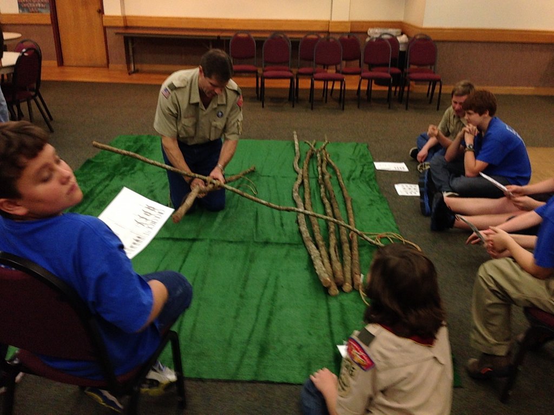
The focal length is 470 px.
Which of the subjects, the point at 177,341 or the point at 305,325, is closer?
the point at 177,341

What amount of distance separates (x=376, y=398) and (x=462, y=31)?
743 cm

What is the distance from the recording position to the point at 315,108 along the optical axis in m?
6.73

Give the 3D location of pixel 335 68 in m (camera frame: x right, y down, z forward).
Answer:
(0.95, -2.24, 7.61)

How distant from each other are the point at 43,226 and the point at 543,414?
202cm

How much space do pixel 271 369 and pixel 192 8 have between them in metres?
7.89

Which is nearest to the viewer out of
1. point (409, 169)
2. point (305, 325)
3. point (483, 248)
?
point (305, 325)

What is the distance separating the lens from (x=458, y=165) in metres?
3.65

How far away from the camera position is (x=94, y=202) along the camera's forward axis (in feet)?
11.6

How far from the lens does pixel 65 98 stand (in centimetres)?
680

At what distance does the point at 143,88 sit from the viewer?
300 inches

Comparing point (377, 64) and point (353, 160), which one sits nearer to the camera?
point (353, 160)

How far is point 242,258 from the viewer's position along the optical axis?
295 cm

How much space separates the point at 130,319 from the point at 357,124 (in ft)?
17.0

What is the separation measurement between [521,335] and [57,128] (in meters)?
5.16

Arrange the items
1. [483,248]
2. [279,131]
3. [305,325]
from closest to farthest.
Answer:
1. [305,325]
2. [483,248]
3. [279,131]

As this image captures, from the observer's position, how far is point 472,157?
10.7ft

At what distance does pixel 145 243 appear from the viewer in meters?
1.80

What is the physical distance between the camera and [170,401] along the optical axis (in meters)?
1.93

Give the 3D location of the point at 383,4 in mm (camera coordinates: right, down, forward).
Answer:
(1909, -3638, 8398)

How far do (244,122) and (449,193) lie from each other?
10.3ft

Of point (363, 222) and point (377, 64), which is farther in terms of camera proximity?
point (377, 64)

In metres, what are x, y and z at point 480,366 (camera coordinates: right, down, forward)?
(0.90, 0.70, 2.08)
